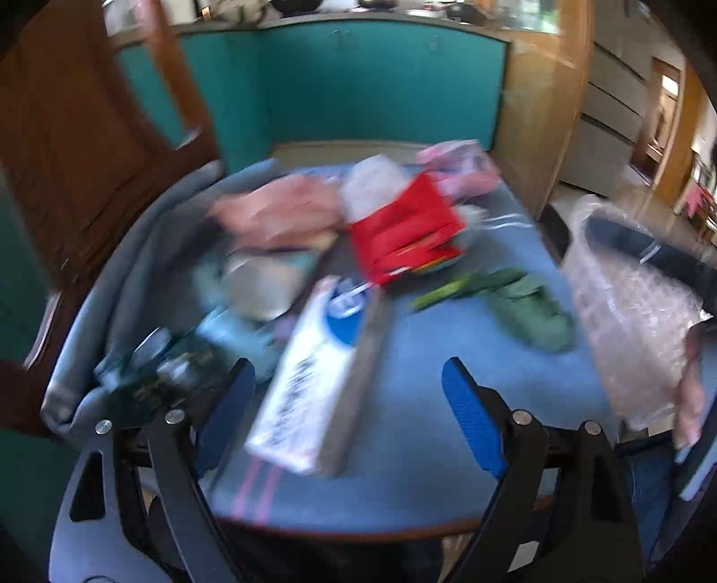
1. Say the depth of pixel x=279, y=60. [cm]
Roughly 100.7 centimetres from the viewpoint.
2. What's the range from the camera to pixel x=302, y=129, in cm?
Maybe 133.3 centimetres.
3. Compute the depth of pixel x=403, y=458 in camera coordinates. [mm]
The camera is 135 millimetres from pixel x=403, y=458.
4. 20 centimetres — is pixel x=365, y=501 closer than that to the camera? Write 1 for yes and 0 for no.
1
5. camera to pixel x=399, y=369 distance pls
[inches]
The depth is 6.9 inches.
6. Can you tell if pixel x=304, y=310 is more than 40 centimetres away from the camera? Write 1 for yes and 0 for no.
0
